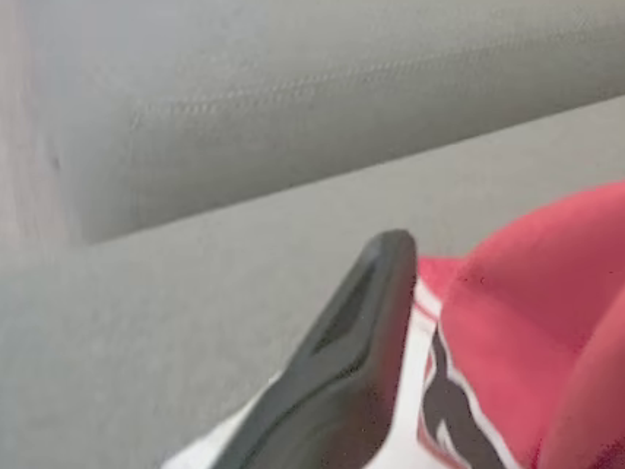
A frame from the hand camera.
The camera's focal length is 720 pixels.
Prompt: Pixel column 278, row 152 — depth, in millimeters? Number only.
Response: 569

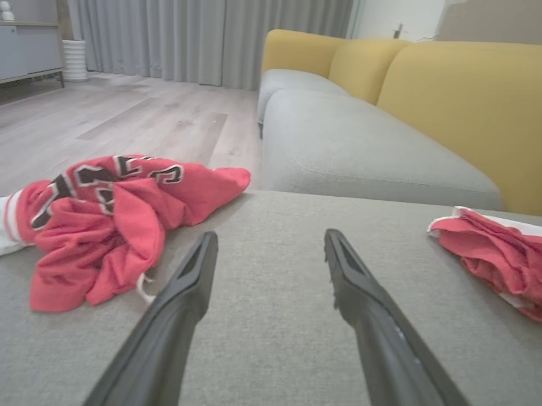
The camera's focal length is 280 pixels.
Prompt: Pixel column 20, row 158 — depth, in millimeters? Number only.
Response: 1180

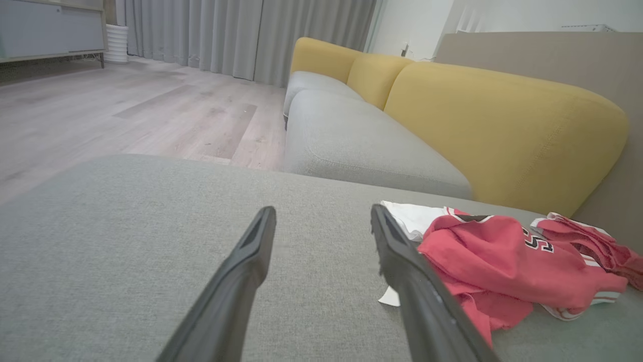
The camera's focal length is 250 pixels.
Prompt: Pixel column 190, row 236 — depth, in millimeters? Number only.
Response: 253

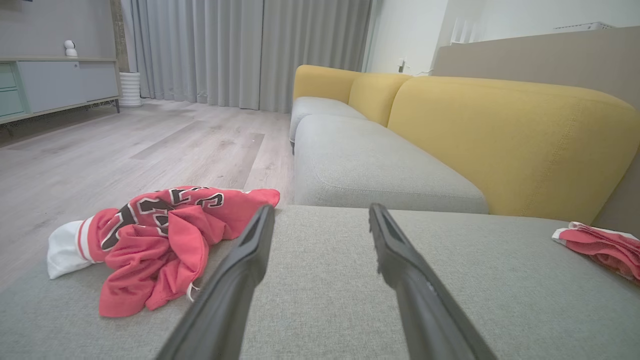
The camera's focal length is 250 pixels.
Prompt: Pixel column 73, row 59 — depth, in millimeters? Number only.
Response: 1748

